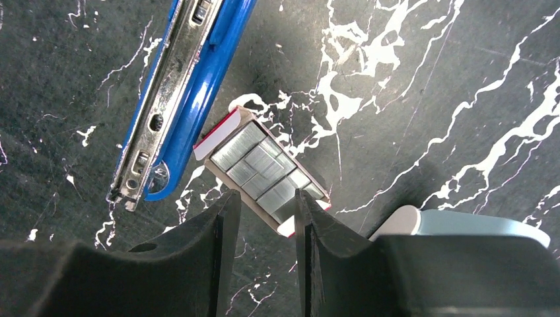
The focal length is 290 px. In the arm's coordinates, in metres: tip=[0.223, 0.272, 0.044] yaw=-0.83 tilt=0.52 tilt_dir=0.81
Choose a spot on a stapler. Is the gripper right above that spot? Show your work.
Stapler: pixel (207, 23)
Where the gripper would land: (268, 177)
Gap right in the picture ~ -0.023 m
Gap up in the picture ~ 0.081 m
Picture right, in the arm's axes = (cos(yaw), sin(yaw)) = (cos(-0.83), sin(-0.83)) = (0.675, -0.738)
Picture up, in the arm's axes = (-sin(yaw), cos(yaw)) = (0.738, 0.675)
Move = gap right * picture right + gap up * picture up = -0.023 * (0.675, -0.738) + 0.081 * (0.738, 0.675) = (0.044, 0.072) m
Goal = tip + move = (0.223, 0.272) + (0.044, 0.072) = (0.267, 0.344) m
Length of the move = sqrt(0.044**2 + 0.072**2) = 0.084 m
Lined up (within 0.02 m)? 0.084 >= 0.02, so no
